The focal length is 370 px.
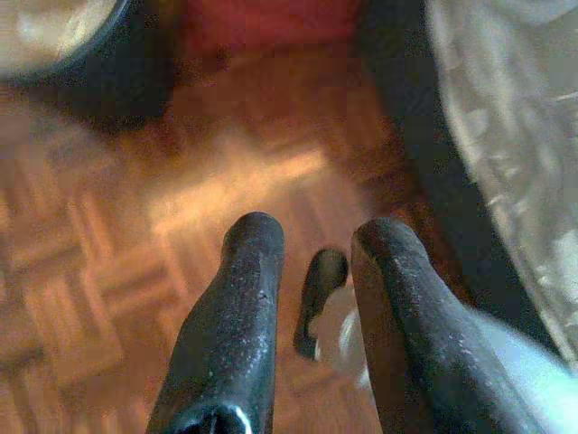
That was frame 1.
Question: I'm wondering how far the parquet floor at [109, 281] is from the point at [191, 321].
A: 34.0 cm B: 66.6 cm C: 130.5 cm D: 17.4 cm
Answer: B

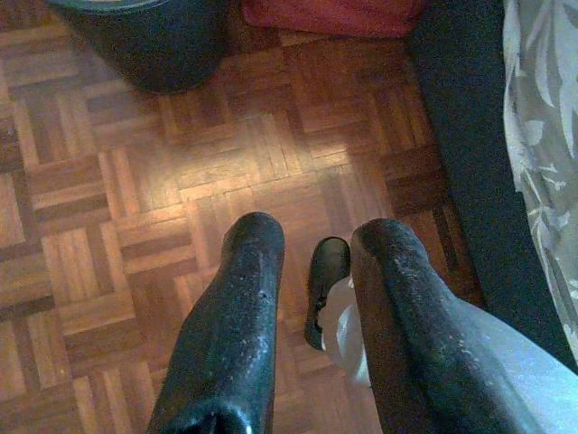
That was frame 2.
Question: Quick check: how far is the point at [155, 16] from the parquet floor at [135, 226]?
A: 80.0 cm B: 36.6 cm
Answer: B

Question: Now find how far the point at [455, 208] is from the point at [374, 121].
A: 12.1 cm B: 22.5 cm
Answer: B

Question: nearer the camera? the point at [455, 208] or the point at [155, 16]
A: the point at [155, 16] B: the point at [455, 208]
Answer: A

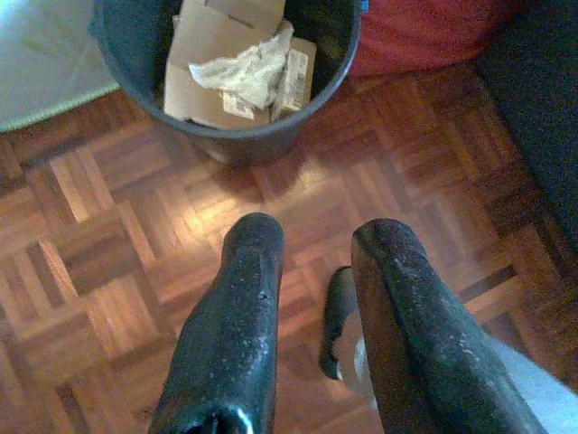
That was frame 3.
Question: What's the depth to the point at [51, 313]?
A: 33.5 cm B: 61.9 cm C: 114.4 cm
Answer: B

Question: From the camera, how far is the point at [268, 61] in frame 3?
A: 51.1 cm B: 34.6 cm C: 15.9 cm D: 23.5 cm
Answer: A

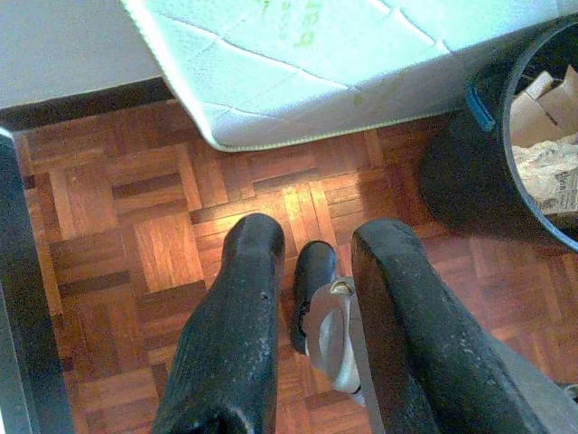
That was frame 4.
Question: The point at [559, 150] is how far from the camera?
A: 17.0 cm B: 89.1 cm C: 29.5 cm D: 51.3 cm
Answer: D

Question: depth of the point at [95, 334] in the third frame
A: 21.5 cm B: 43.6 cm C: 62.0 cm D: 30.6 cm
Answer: C

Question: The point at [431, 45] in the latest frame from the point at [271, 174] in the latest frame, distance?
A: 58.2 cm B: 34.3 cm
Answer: B

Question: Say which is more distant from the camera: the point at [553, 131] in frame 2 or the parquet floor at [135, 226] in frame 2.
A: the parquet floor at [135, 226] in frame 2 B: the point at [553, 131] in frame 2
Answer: A

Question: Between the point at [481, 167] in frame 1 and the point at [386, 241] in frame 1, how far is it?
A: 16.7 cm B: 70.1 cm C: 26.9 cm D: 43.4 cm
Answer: D

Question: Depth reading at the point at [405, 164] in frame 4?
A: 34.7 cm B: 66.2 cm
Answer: B

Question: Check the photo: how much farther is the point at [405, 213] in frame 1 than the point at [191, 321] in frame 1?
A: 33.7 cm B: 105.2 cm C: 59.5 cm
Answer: C

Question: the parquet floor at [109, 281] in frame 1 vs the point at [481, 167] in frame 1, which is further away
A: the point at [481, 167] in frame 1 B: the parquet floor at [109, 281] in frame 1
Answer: B

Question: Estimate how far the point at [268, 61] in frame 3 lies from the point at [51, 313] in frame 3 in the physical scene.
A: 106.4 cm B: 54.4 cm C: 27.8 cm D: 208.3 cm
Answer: B

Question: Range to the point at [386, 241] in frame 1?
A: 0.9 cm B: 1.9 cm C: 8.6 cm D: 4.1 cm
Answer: C

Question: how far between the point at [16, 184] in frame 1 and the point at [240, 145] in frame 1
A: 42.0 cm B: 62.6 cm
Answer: A

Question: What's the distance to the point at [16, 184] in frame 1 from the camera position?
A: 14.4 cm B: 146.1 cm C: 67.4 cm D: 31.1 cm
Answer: C

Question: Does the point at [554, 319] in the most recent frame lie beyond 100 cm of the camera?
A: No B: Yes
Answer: A

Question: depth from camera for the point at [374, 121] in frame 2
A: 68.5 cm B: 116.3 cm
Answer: A

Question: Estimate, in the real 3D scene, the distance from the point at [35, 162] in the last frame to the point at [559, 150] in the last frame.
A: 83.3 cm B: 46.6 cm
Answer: A

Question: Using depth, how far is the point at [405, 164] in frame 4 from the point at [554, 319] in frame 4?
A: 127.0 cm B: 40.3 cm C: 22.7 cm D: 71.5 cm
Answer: B

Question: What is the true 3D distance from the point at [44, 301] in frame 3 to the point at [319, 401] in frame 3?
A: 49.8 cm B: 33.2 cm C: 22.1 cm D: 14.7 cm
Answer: A

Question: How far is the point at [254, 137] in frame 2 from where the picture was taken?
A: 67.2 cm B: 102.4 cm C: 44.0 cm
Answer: A

